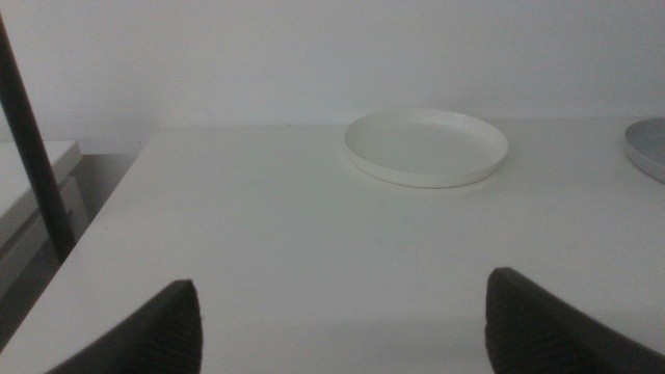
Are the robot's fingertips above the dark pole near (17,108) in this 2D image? no
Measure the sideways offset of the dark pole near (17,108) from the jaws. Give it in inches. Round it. left: 10
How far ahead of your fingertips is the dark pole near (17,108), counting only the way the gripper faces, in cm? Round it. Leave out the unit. 28
